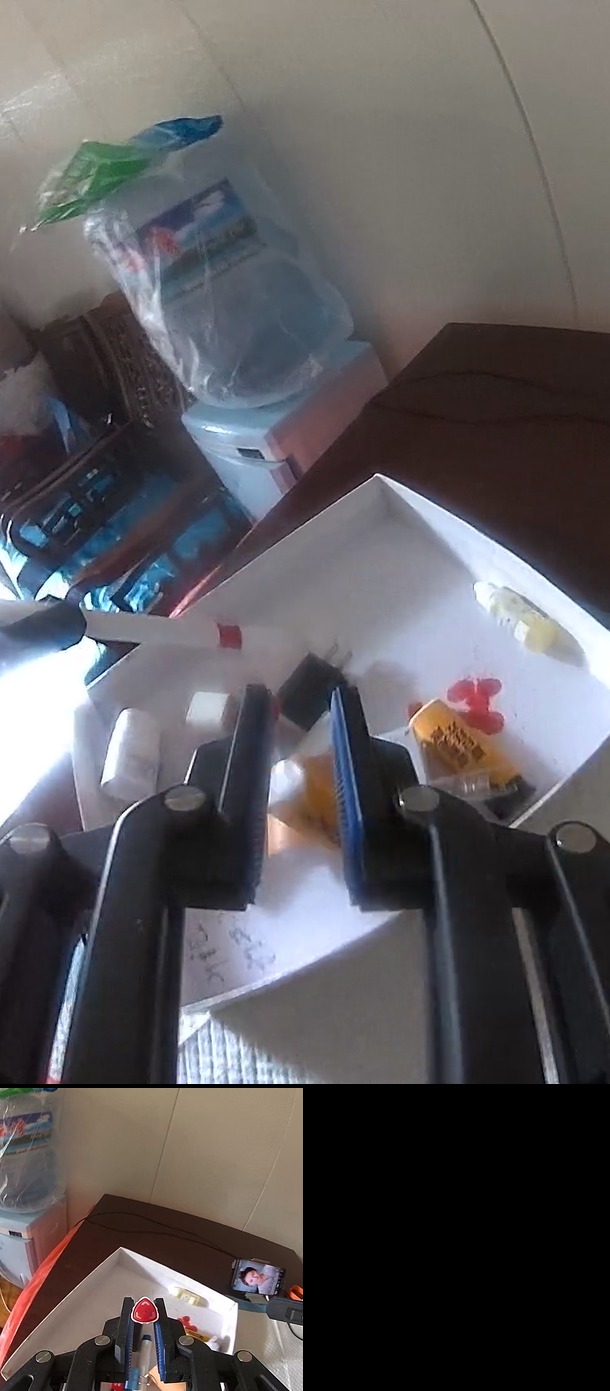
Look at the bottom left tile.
### Does the gap between the lens and the red three-cornered cap located at x=144, y=1311 exceed 2 inches? Answer yes or no.
yes

### Give the depth of point x=206, y=1305 relative to the camera.
Estimated at 13.4 inches.

### Which is closer to the camera if you compare point x=45, y=1310 and point x=11, y=1164?
Pretty sure it's point x=45, y=1310.

### Camera-to-point x=84, y=1117 range?
It's 21.1 inches away.

### Is point x=142, y=1267 set back farther from the camera than point x=261, y=1209? Answer yes or no.
no

